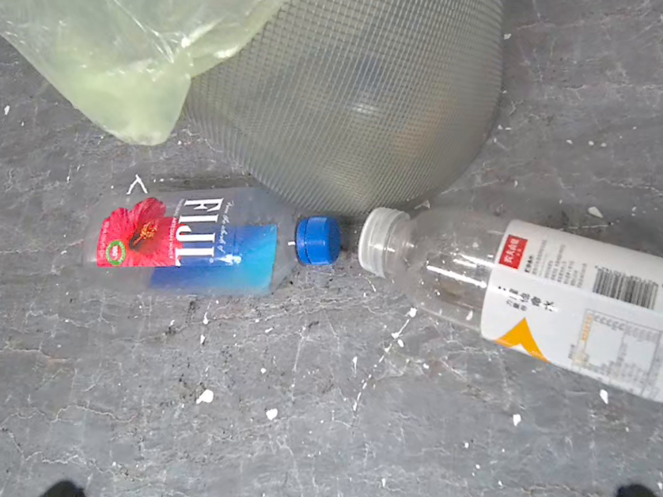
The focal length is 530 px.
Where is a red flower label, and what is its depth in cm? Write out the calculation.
Position in the image: (133, 233)
Endpoints: (136, 206), (136, 267)
Size in the image = 267 - 206 = 61 px
Real size ~ 3.9 cm
Distance from the camera = focal length * real size / size in the image = 530 * 3.9 / 61 = 33.9 cm
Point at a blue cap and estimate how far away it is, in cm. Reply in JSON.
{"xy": [317, 236], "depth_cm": 34.2}
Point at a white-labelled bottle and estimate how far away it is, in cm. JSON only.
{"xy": [602, 309], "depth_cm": 25.9}
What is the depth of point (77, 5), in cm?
16.5
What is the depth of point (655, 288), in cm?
25.5
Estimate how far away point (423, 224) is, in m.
0.320
